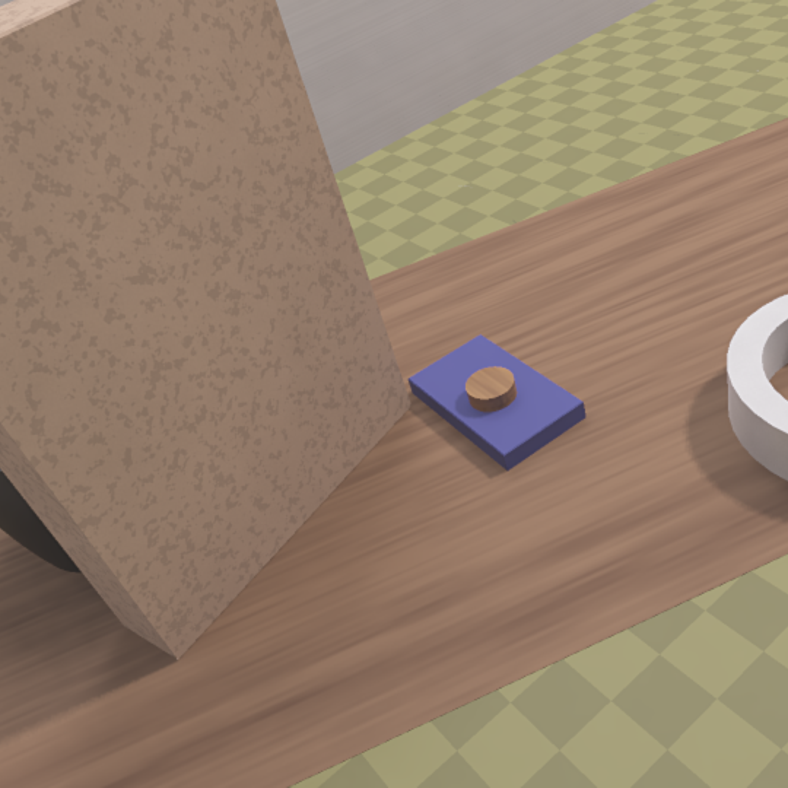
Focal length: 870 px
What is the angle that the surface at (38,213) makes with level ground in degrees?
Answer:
90
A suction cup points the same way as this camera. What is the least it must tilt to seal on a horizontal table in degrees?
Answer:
52
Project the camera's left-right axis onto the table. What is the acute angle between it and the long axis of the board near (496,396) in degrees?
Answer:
58
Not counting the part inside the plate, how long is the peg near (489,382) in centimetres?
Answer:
0.8
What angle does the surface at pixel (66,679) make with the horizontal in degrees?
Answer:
0
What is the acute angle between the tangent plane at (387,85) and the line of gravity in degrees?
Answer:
0
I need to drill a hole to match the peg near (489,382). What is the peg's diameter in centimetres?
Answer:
2.1
